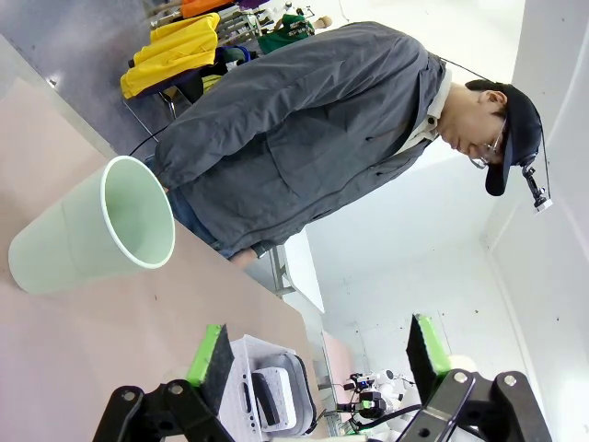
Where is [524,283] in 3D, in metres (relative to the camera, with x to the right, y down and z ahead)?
(2.079, 0.430, 2.605)

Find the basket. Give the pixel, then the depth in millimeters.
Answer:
[276,349], 671 millimeters

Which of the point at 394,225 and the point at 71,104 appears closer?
the point at 71,104

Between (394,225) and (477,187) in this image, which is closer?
(477,187)

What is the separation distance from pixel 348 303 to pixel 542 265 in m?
2.085

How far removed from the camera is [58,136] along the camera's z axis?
32.9cm

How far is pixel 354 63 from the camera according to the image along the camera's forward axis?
21.73 inches

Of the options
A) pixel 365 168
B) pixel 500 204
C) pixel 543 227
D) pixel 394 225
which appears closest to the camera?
pixel 365 168

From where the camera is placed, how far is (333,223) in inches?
131.57

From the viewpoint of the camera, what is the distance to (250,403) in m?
0.482

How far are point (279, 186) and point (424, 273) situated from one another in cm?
317.9

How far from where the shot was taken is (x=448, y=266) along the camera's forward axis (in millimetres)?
3436

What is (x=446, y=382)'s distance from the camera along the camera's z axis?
0.088m

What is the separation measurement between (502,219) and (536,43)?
5.974 feet

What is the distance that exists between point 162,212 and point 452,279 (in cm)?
359.1

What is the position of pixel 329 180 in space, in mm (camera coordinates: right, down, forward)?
(61, -121, 705)

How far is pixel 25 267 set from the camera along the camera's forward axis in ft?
0.709

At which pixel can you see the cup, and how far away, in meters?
(92, 238), 0.192 meters

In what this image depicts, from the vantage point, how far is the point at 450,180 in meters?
2.873
